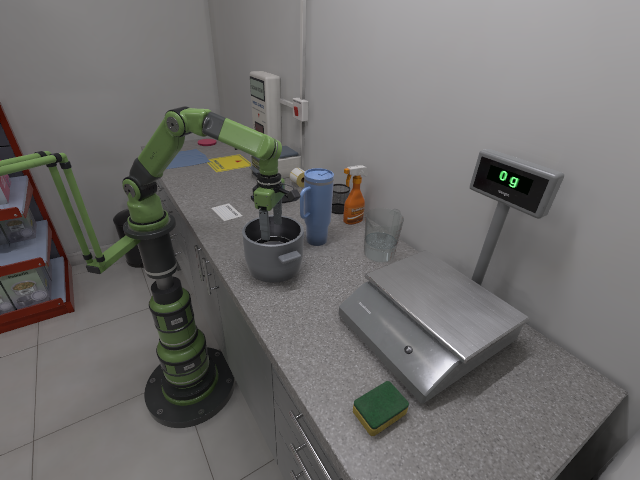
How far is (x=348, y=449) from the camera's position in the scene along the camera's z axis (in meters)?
0.635

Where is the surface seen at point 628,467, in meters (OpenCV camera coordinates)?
(0.398, 0.294, 0.449)

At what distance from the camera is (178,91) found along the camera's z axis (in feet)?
7.721

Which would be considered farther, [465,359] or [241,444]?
[241,444]

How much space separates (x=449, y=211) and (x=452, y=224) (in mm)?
40

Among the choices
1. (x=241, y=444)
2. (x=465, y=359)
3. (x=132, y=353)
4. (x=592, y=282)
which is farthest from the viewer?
(x=132, y=353)

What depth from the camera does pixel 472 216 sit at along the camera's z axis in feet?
3.206

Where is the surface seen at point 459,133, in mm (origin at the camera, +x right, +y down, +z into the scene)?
(378, -289, 942)

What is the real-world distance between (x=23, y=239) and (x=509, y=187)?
2495 mm

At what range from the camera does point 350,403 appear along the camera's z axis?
0.711 metres

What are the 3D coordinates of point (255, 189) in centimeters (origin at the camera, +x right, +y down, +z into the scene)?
(-17.3, -13.6, 93.5)

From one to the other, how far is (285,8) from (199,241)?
1.068m

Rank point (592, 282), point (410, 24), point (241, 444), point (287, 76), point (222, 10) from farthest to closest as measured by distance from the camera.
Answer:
point (222, 10), point (287, 76), point (241, 444), point (410, 24), point (592, 282)

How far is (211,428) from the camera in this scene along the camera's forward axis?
156.3cm

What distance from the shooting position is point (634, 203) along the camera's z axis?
0.665 metres

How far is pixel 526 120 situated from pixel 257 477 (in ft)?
5.094

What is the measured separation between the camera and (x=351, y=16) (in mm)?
1169

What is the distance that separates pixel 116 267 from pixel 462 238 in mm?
2410

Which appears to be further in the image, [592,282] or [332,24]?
[332,24]

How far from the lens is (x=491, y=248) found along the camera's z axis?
85.3cm

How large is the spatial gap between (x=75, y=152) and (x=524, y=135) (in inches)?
97.51

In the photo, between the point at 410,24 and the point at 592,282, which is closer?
the point at 592,282

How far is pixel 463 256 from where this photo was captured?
1040 millimetres
